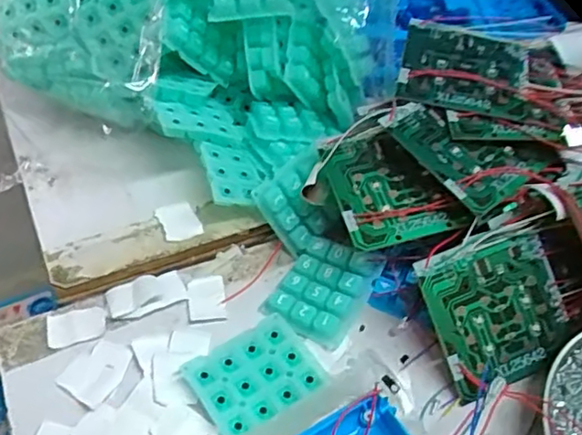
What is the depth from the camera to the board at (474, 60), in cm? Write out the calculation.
Edge pixels: (402, 55), (526, 80)
True size across the view ≈ 7.5 cm
Size in pixels = √((526 - 402)² + (80 - 55)²) = 126 px
Focal length ≈ 610 px
Distance from the camera = focal length · true size / size in pixels = 610 · 7.5 / 126 = 36.3 cm
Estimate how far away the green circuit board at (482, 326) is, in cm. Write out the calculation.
Edge pixels: (479, 245), (526, 377)
True size across the view ≈ 7.2 cm
Size in pixels = √((526 - 479)² + (377 - 245)²) = 140 px
Distance from the camera = focal length · true size / size in pixels = 610 · 7.2 / 140 = 31.4 cm
